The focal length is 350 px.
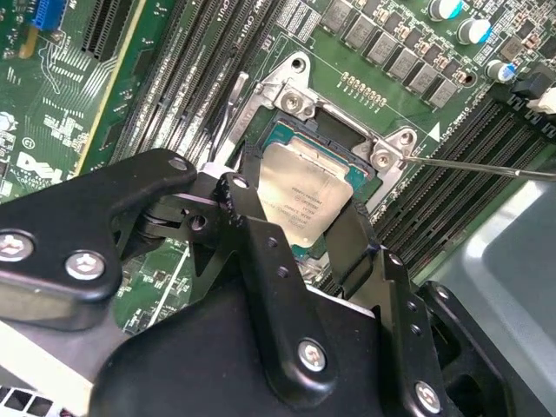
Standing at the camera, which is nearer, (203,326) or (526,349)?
(203,326)

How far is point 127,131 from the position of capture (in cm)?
14.5

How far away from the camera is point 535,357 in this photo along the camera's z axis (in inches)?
5.00

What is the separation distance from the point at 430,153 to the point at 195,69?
0.107m

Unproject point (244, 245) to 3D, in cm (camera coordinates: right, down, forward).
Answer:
(-0.8, 1.0, 8.7)

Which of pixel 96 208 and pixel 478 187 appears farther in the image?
pixel 478 187

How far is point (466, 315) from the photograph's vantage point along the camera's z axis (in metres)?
0.110

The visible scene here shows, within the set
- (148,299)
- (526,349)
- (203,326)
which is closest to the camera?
(203,326)

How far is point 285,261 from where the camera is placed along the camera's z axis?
85 millimetres

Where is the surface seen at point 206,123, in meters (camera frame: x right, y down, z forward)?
(-0.030, -0.035, 0.145)

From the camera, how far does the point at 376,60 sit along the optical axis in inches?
5.13

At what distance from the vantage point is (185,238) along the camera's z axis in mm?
106

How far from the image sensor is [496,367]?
92 mm

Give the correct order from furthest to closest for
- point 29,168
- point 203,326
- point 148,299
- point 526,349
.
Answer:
point 148,299
point 29,168
point 526,349
point 203,326

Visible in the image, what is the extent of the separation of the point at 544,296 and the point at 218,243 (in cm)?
13.1

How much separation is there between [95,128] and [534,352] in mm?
177

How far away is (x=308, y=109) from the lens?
140 mm

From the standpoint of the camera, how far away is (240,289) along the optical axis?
8.0 centimetres

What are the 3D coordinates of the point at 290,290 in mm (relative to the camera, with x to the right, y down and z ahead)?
(3, 19, 77)

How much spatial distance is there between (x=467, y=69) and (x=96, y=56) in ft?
0.471

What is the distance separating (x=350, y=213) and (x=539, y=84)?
0.083 meters

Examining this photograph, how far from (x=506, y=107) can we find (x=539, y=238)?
2.35 inches

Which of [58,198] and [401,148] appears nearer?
[58,198]
